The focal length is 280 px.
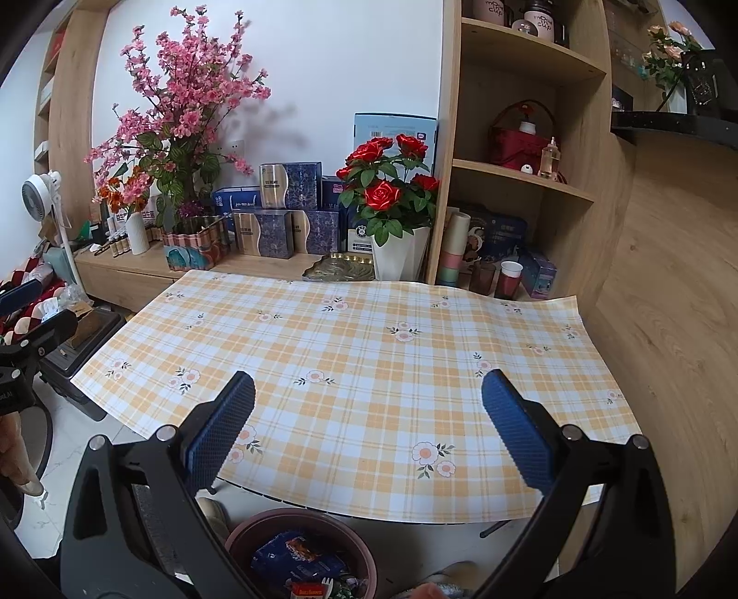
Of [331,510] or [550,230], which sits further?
[550,230]

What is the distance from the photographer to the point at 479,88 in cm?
71.0

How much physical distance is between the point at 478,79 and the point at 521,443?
104.3cm

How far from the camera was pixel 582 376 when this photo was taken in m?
0.47

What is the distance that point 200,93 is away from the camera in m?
0.65

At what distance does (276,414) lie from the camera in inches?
15.76

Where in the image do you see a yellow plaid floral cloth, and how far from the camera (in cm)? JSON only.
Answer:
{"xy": [369, 350], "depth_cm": 54.4}

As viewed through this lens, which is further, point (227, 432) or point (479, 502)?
point (479, 502)

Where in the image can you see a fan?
[39,194]

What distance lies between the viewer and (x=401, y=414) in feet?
1.37

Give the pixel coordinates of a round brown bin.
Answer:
[302,553]

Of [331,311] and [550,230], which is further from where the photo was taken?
[550,230]

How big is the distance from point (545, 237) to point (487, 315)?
1.447 ft

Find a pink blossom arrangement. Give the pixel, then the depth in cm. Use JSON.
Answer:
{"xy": [185, 115], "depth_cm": 64.8}

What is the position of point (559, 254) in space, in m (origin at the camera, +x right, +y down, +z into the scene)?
(0.593, -0.129, 0.737)

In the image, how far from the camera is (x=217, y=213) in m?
1.03

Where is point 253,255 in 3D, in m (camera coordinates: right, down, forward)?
(-0.423, -0.145, 0.976)

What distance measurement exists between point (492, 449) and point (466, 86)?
101.0 centimetres

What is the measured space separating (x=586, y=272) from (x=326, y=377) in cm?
73.6

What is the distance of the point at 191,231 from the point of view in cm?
94.8

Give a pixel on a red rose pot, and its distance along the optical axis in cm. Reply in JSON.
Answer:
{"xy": [392, 194], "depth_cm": 60.1}

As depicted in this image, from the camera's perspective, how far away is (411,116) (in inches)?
30.35

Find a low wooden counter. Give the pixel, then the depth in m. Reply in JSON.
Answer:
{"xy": [139, 270], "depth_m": 0.891}
